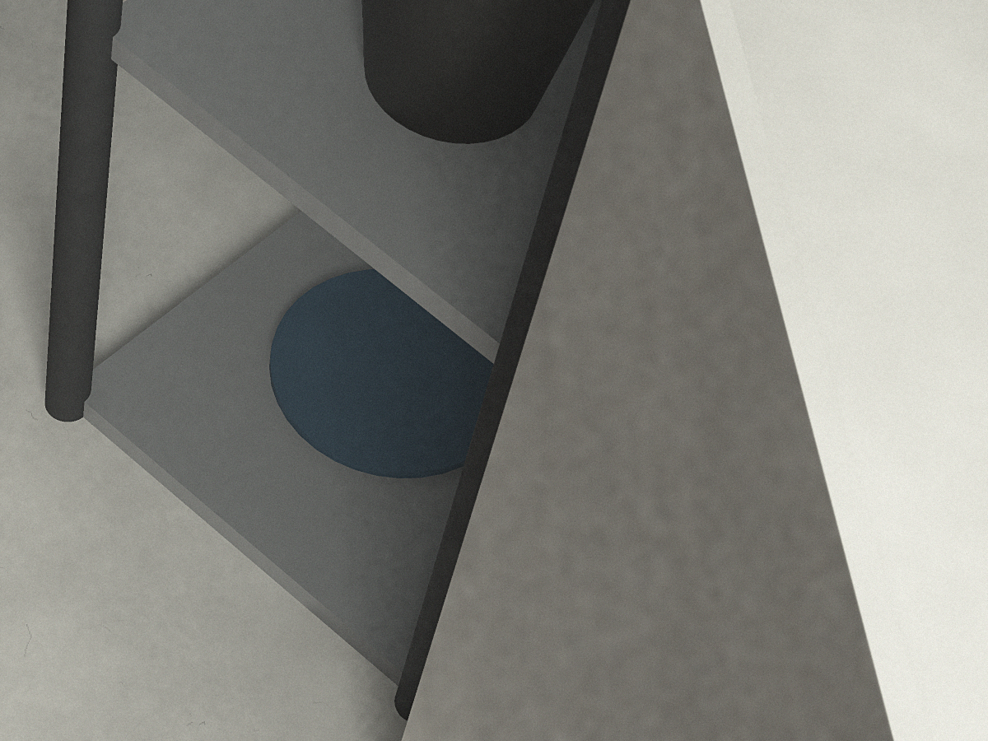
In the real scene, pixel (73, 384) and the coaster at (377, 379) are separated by 12 centimeters, point to point.
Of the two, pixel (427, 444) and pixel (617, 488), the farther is pixel (427, 444).
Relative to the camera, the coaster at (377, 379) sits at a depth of 102 centimeters.
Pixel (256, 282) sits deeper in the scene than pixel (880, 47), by 53 centimeters.
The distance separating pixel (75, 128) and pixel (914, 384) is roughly 47 centimeters.
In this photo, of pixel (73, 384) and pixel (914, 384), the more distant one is pixel (73, 384).
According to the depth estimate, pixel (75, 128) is 86 centimeters from the camera.
